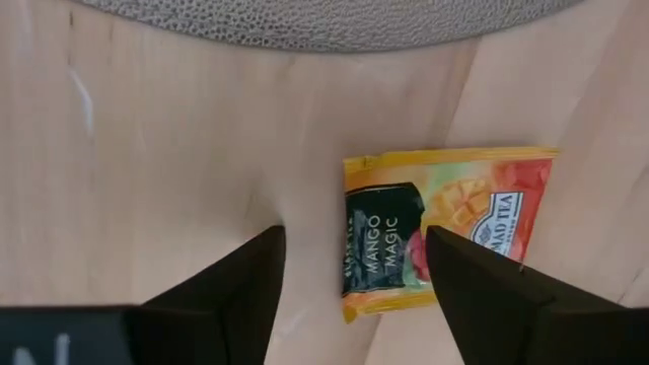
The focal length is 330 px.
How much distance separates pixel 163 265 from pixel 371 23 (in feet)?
0.306

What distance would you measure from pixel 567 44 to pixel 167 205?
0.131m

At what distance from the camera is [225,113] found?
0.088 m

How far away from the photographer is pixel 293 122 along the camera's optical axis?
0.093 m

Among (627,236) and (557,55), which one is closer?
(557,55)

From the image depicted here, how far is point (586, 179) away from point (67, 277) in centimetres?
18.3

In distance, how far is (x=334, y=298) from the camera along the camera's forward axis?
12.2cm

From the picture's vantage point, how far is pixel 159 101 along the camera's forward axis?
8.4cm

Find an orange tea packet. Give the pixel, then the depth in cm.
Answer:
(462, 199), 11.2 cm

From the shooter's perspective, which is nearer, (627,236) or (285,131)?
(285,131)

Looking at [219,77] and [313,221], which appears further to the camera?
[313,221]

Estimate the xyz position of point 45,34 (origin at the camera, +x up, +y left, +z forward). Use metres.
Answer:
(0.034, 0.064, 0.073)

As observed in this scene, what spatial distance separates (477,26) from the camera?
0.093m

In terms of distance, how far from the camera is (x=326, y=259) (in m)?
0.114

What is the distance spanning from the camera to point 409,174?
10.6cm

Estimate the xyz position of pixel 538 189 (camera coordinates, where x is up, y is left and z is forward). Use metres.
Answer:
(-0.001, -0.074, 0.114)

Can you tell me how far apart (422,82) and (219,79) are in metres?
0.057

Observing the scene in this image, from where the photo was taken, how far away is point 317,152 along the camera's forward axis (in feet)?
0.322
